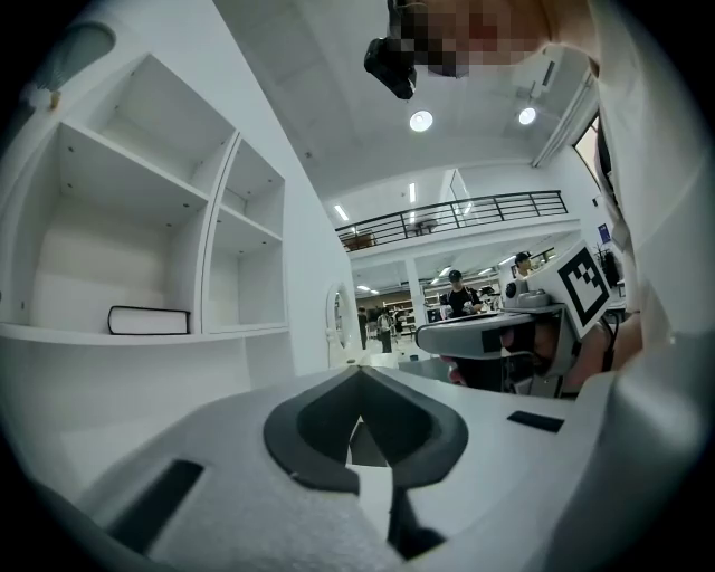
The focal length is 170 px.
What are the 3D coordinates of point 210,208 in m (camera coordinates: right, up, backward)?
(-0.366, 0.188, -0.318)

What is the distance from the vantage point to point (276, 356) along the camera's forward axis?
545 millimetres

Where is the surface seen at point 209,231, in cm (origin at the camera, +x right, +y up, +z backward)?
(-35.4, 12.5, -31.6)

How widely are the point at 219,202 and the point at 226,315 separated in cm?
42.1

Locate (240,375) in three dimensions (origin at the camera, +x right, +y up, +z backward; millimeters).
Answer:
(-465, -365, -541)

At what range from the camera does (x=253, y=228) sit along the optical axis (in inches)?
18.52

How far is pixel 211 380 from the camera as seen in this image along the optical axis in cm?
42.6

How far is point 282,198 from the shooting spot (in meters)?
0.634

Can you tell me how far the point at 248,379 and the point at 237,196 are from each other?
830mm

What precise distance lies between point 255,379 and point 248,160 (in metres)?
0.866

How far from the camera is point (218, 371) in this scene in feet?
1.514

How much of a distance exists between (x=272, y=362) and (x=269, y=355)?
2.6cm

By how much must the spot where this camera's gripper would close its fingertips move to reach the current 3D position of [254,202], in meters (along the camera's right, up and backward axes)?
(-0.507, 0.444, -0.579)

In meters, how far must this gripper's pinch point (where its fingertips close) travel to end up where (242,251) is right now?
0.712

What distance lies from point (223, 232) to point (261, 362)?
0.485 meters

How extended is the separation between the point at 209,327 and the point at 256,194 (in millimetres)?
677

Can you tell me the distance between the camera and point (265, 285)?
1.893 feet

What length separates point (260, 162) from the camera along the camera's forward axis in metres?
0.528

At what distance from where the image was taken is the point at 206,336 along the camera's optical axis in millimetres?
279

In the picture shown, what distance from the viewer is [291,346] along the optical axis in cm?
53.5
